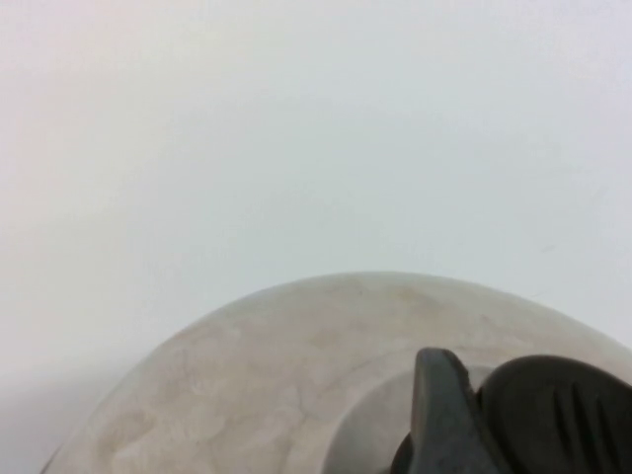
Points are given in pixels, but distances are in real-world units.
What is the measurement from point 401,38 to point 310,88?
5.6cm

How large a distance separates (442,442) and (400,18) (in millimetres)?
272

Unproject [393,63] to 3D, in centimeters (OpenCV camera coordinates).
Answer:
(4.2, -9.4, 31.0)

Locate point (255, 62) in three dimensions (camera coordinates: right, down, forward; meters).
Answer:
(-0.027, -0.088, 0.289)

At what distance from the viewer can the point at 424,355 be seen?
0.345 feet

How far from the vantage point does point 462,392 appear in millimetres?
92

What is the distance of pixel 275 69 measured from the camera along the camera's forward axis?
0.293 m

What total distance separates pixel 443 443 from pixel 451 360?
0.094 feet

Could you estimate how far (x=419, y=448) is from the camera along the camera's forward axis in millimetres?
78

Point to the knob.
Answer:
[554, 415]

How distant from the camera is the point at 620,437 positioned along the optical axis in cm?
11.2

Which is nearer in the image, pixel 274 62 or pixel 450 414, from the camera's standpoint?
pixel 450 414

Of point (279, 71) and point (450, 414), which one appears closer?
point (450, 414)

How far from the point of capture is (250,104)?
0.954 feet

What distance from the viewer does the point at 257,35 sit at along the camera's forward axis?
286 millimetres

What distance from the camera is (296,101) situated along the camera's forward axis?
0.978ft
